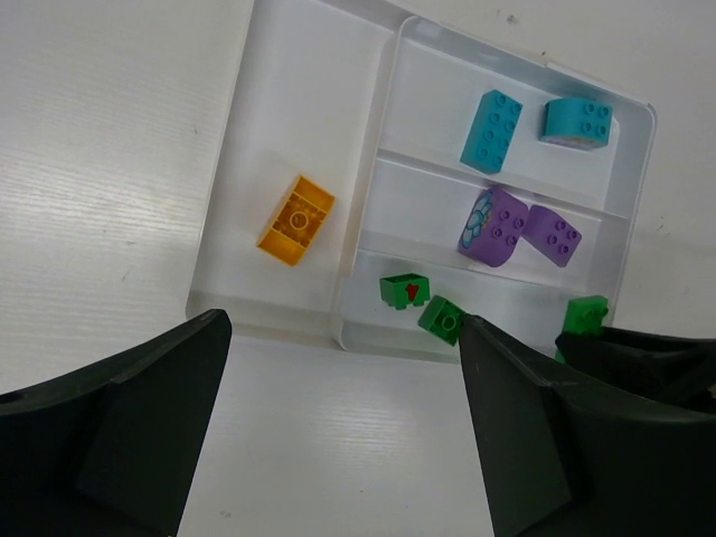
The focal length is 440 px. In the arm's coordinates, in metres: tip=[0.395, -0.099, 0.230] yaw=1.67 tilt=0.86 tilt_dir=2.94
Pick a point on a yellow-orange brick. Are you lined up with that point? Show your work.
Yellow-orange brick: at (297, 218)
Spot straight below the gripper: (264, 275)
Error right in the picture: about 0.019 m
Error up in the picture: about 0.044 m
Picture right, in the arm's axes = (cos(yaw), sin(yaw)) = (cos(1.67), sin(1.67)) = (-0.099, 0.995)
Picture up, in the arm's axes = (-sin(yaw), cos(yaw)) = (-0.995, -0.099)
Move = error right * picture right + error up * picture up = 0.019 * (-0.099, 0.995) + 0.044 * (-0.995, -0.099) = (-0.046, 0.015) m
New position = tip + move = (0.395, -0.099) + (-0.046, 0.015) = (0.349, -0.084) m
Distance to move = sqrt((-0.046)^2 + 0.015^2) = 0.048 m
Lined up (within 0.02 m)? 0.048 >= 0.02, so no
